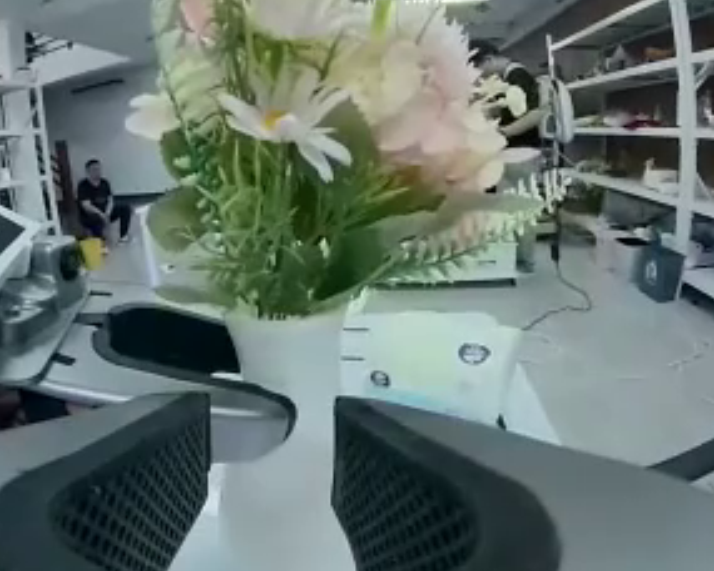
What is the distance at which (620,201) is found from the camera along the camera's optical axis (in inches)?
131.38

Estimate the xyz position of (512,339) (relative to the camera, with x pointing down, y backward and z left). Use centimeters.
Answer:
(5.4, -37.2, -15.0)

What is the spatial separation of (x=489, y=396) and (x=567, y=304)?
7.684ft

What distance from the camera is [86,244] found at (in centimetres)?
322.5

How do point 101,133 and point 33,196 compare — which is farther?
point 101,133

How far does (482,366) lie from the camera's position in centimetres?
34.4

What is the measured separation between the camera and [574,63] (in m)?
3.519

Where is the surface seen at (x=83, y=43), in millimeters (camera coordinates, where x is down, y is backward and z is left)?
(-3011, -3348, 3391)

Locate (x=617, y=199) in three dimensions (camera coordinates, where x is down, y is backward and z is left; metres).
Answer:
(-0.716, -3.378, -2.524)

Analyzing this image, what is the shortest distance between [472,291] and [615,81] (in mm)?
2113

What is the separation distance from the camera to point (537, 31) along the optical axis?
176.80 inches

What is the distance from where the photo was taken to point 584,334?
6.703 ft

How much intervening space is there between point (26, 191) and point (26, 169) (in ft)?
0.748

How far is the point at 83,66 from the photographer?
378.6 cm

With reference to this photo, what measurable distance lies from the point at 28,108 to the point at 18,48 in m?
0.693

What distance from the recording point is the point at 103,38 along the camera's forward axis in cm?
338.5

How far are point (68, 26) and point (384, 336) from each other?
4971mm

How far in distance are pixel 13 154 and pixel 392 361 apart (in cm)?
403.1

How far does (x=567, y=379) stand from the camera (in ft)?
5.811
